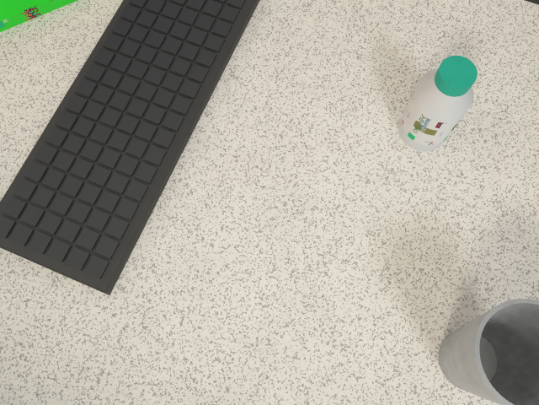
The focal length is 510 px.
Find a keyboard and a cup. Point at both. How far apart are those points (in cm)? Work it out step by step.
Keyboard: pixel (119, 137), depth ≈ 48.1 cm
Cup: pixel (498, 354), depth ≈ 42.5 cm
Gap across the image ≈ 38.3 cm
Depth gap = 48.1 - 42.5 = 5.6 cm
Total distance = sqrt(gap across the image^2 + depth gap^2) = sqrt(38.3^2 + 5.6^2) = 38.7 cm
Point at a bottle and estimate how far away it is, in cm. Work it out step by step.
Position in the image: (438, 104)
Edge pixels: (416, 87), (461, 117)
Size in the image = sqrt((461 - 416)^2 + (117 - 87)^2) = 54 px
Physical size ≈ 4.5 cm
Distance = focal length * physical size / size in the image = 510 * 4.5 / 54 = 42.5 cm
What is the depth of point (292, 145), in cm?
49.6
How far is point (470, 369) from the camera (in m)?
0.34
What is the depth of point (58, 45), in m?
0.53
